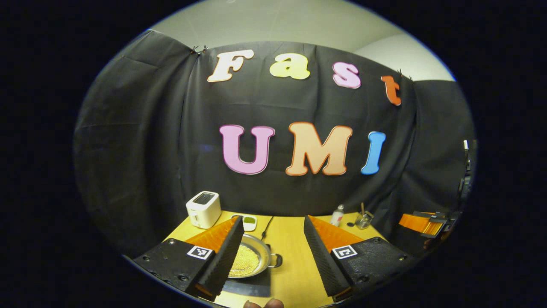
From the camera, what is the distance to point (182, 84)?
620 millimetres

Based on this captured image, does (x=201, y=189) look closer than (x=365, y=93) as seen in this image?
No

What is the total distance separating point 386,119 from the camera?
583 millimetres

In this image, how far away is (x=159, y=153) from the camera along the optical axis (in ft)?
1.87

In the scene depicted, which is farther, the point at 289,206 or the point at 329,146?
the point at 289,206

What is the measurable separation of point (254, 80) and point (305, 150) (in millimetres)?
507

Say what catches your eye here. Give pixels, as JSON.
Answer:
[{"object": "cooktop", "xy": [252, 287]}, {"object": "pot", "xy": [250, 260]}]

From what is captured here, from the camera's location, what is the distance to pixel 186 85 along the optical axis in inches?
25.48

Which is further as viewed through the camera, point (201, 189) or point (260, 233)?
point (201, 189)

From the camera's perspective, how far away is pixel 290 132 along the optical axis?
2.191 ft

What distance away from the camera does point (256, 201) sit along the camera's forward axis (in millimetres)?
772

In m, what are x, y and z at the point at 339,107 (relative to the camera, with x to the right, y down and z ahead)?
(0.343, -0.290, 0.617)

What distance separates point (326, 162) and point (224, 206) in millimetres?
693

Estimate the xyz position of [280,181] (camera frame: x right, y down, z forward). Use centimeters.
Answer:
(3.0, 15.5, 73.7)

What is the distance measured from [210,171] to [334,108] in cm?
80.3

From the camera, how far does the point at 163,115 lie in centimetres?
55.8

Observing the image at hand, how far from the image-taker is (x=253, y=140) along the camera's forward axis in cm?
70.3

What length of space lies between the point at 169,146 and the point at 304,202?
891 mm
